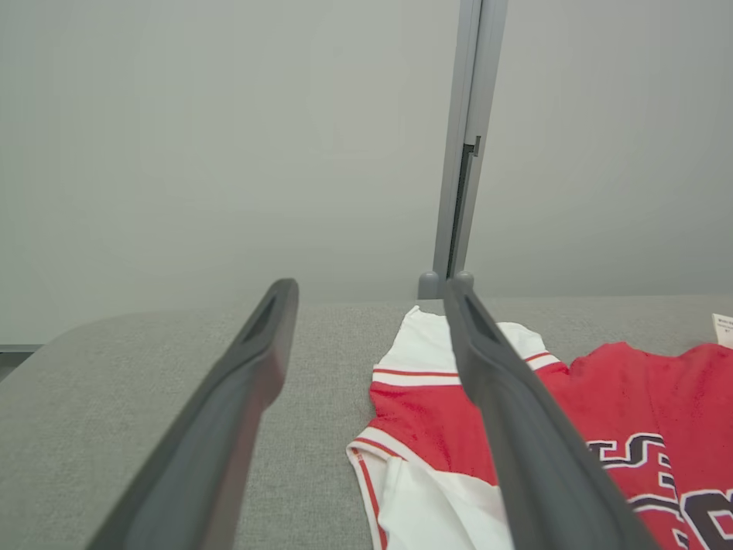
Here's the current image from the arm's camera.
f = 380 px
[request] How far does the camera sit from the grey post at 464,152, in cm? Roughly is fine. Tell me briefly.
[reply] 67 centimetres from the camera.
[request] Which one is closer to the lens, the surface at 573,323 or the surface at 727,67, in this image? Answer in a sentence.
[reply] The surface at 573,323 is closest.
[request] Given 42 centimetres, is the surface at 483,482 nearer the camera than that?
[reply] yes
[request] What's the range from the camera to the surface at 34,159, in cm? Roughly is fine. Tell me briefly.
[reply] 66 centimetres or so.
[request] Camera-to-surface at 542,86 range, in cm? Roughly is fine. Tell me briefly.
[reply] About 60 centimetres.
